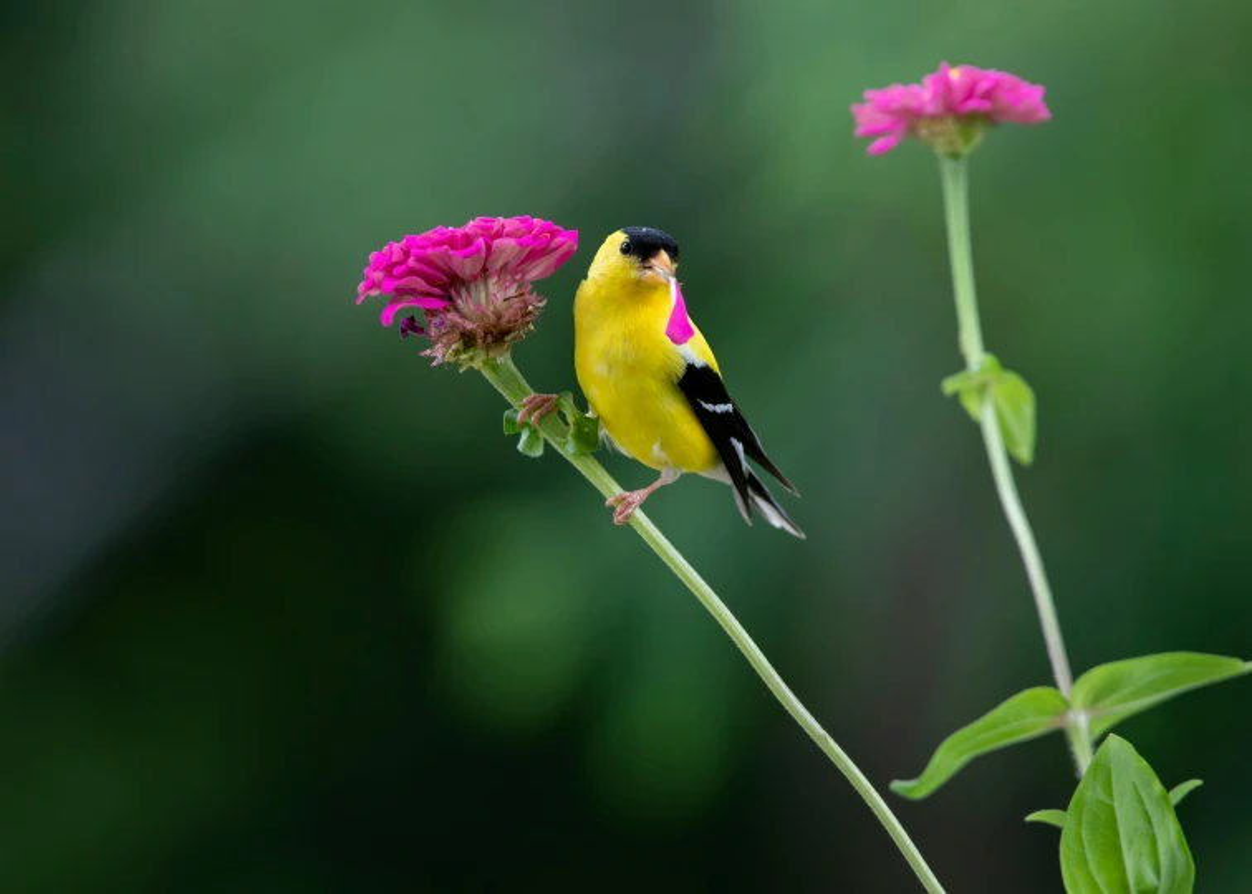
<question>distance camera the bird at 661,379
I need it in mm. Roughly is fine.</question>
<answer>737 mm</answer>
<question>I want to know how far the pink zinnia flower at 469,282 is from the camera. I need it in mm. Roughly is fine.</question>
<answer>599 mm</answer>
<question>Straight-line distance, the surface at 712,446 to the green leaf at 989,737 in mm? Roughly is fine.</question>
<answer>204 mm</answer>
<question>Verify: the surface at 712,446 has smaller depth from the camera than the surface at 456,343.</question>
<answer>no</answer>
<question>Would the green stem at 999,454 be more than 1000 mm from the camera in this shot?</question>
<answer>no</answer>
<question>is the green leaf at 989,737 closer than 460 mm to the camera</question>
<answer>no</answer>
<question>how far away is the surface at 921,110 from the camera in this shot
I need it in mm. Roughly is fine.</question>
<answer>687 mm</answer>
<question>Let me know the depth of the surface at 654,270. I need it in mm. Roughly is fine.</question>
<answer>718 mm</answer>
